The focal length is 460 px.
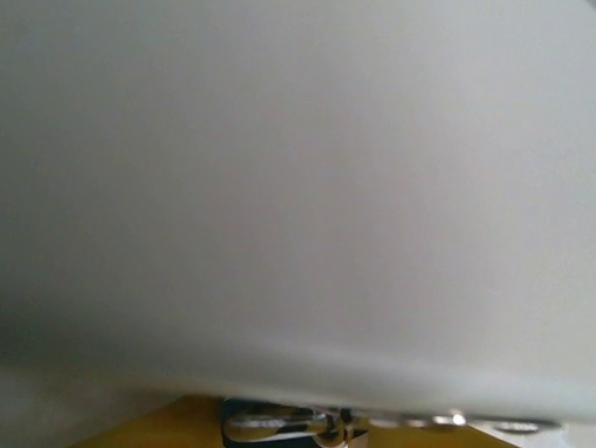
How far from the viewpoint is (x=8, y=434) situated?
79 millimetres

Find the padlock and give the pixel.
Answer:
(295,423)

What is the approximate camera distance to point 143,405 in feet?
0.31

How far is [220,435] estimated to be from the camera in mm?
71

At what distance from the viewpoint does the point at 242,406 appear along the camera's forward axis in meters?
0.08

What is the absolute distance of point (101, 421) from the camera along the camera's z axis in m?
0.09

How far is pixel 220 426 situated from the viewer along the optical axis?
7.4cm

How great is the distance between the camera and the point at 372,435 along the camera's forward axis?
0.07m
